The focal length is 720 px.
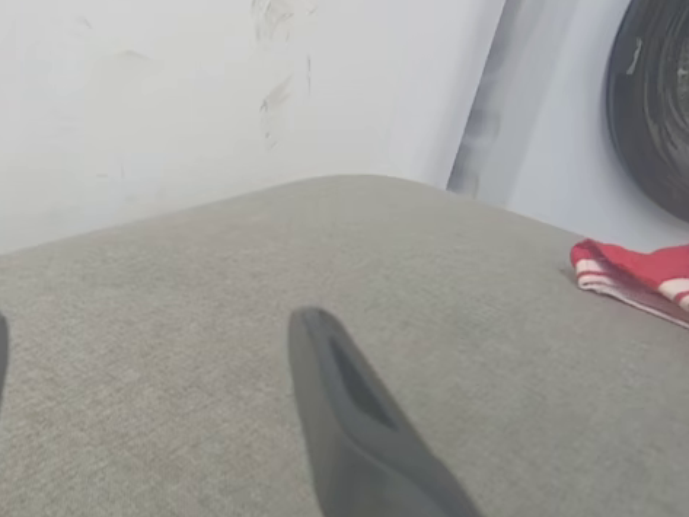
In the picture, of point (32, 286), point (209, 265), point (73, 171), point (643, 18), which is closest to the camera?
point (32, 286)

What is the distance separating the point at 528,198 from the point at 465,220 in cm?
64.5

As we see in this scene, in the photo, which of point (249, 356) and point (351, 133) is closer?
point (249, 356)

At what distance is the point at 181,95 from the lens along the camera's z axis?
63.3 cm

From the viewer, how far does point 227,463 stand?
22.1 centimetres

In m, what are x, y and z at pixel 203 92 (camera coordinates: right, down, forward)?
(-0.129, -0.155, 0.655)

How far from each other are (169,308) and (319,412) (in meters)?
0.232

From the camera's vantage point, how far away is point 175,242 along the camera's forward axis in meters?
0.394

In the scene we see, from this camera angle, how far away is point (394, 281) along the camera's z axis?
39.0 centimetres

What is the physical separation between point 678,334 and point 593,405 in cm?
12.1

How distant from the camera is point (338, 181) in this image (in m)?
0.599

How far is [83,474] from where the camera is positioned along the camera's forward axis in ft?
0.658

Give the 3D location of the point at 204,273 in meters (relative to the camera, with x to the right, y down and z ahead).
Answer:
(-0.070, 0.007, 0.356)

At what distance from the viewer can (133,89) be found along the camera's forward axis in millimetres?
581

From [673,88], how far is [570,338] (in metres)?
0.808

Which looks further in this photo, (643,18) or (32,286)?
(643,18)

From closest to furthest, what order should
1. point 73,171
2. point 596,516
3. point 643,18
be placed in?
point 596,516 < point 73,171 < point 643,18

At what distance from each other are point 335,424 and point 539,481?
0.193 metres

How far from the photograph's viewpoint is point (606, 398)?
0.323 meters

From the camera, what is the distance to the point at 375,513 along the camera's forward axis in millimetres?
77

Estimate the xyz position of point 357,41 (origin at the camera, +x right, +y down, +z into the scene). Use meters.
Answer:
(0.012, -0.245, 0.838)

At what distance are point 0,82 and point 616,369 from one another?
16.47 inches

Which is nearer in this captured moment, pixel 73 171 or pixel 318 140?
pixel 73 171
